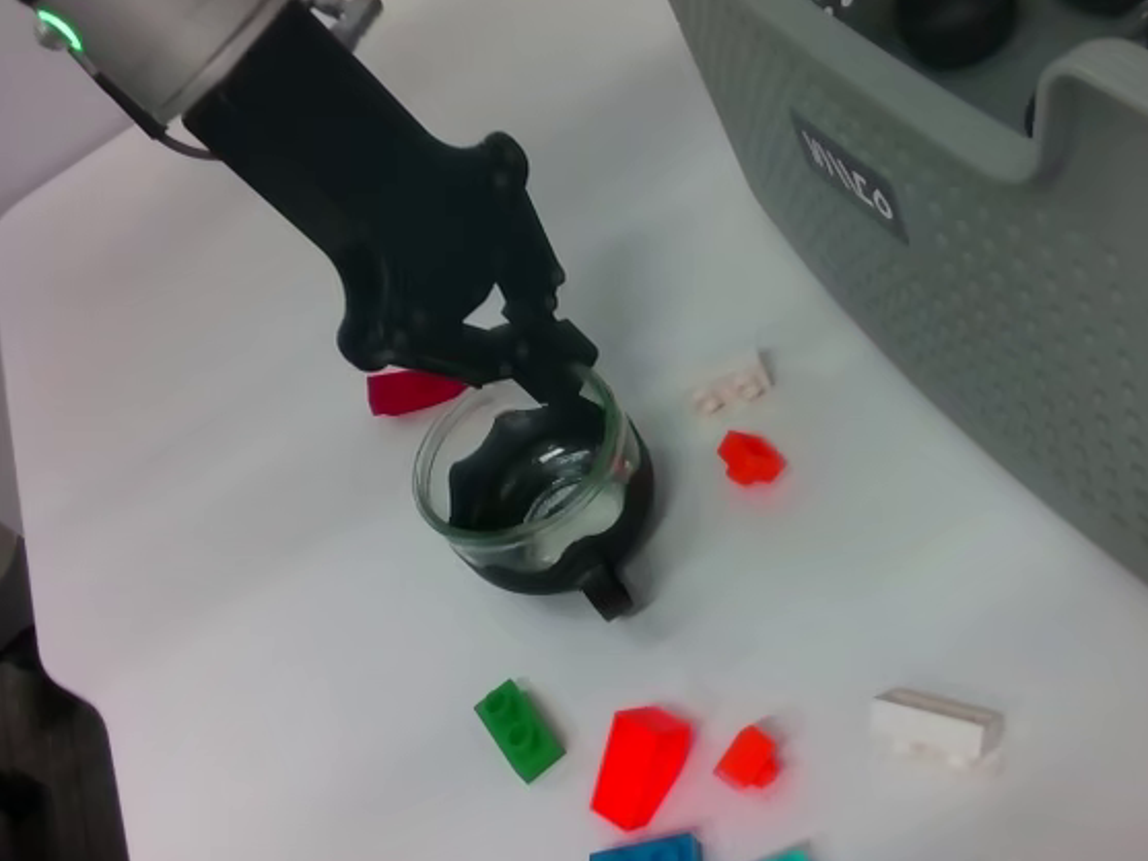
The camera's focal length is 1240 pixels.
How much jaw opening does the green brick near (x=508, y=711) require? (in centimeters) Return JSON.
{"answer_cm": 1.6}

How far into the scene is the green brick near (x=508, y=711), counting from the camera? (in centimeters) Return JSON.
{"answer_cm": 40.2}

